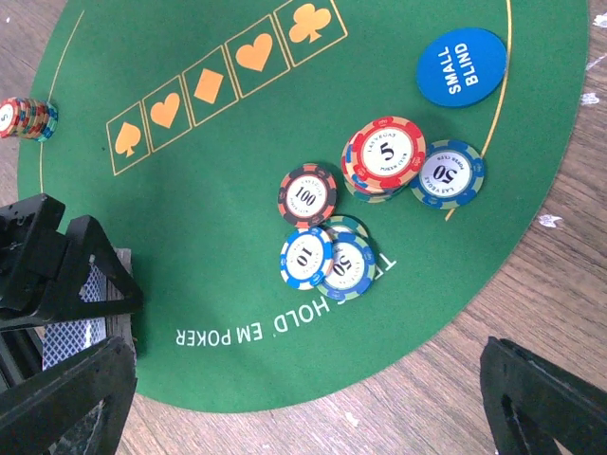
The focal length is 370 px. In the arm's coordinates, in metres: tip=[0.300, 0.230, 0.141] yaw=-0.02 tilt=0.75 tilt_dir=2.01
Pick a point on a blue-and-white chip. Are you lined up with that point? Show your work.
Blue-and-white chip: at (306, 255)
Where the gripper would land if it went straight down: (392, 333)
Offset right in the image ≈ -0.048 m
Offset up in the image ≈ 0.046 m
Image right, in the arm's axes = (cos(yaw), sin(yaw)) = (cos(-0.02), sin(-0.02)) = (1.000, -0.020)
Image up, in the arm's axes = (-sin(yaw), cos(yaw)) = (0.020, 1.000)
Move = offset right × image right + offset up × image up = -0.048 × (1.000, -0.020) + 0.046 × (0.020, 1.000) = (-0.047, 0.047) m
New position = tip + move = (0.300, 0.230) + (-0.047, 0.047) = (0.253, 0.277) m
Distance to move = √((-0.047)² + 0.047²) = 0.066 m
Lined up (within 0.02 m)? 0.066 ≥ 0.02, so no
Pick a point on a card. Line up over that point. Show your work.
Card: at (256, 51)
Where the gripper would land if it went straight down: (392, 333)
Offset right in the image ≈ -0.090 m
Offset up in the image ≈ 0.205 m
Image right, in the arm's axes = (cos(yaw), sin(yaw)) = (cos(-0.02), sin(-0.02)) = (1.000, -0.020)
Image up, in the arm's axes = (-sin(yaw), cos(yaw)) = (0.020, 1.000)
Move = offset right × image right + offset up × image up = -0.090 × (1.000, -0.020) + 0.205 × (0.020, 1.000) = (-0.086, 0.207) m
New position = tip + move = (0.300, 0.230) + (-0.086, 0.207) = (0.214, 0.437) m
Distance to move = √((-0.086)² + 0.207²) = 0.224 m
Lined up to begin with (within 0.02 m)? 0.224 ≥ 0.02, so no
